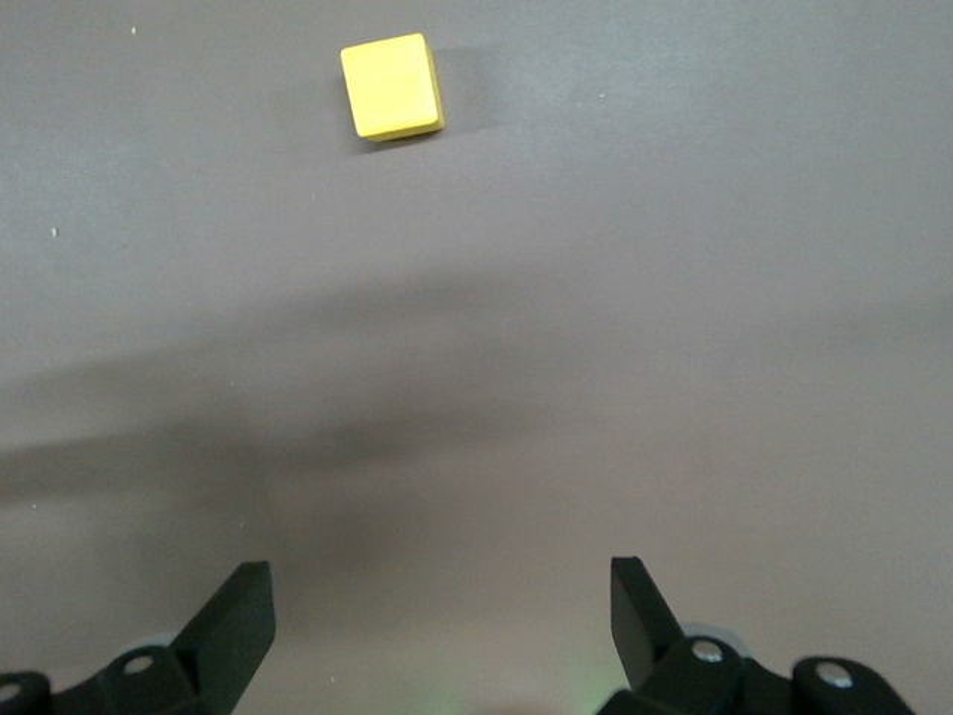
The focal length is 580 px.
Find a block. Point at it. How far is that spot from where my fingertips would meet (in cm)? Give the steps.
Where the fingertips would meet: at (442, 569), depth ≈ 16.4 cm
Block: at (392, 85), depth ≈ 34.0 cm
Ahead = object depth − fingertip depth = 34.0 − 16.4 = 17.6 cm
Right of the fingertips ≈ -4.1 cm
Down from the fingertips ≈ -22.2 cm
Distance = √(ahead² + right² + down²) = √(17.6² + (-4.1)² + (-22.2)²) = 28.6 cm
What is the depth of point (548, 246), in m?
0.404
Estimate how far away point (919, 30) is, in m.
0.355
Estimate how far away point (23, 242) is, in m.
0.418
